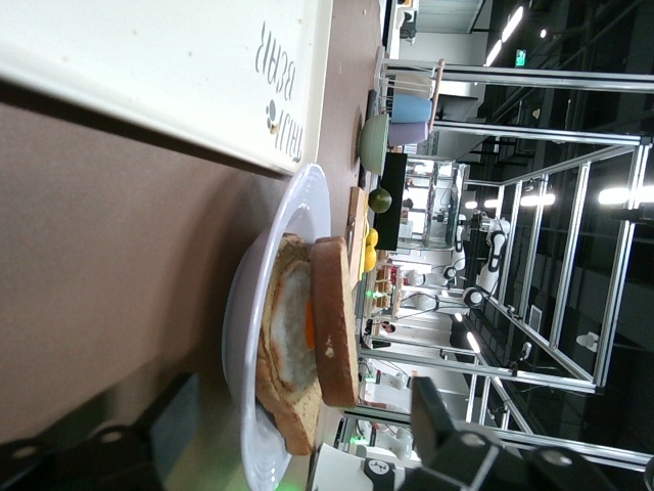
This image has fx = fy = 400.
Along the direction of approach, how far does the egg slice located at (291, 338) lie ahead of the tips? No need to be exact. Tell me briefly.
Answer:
The axial distance from the jaws to the egg slice located at (291, 338) is 9 centimeters.
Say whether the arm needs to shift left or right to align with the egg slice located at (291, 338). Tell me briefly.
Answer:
To center on the egg slice located at (291, 338), the arm must translate left.
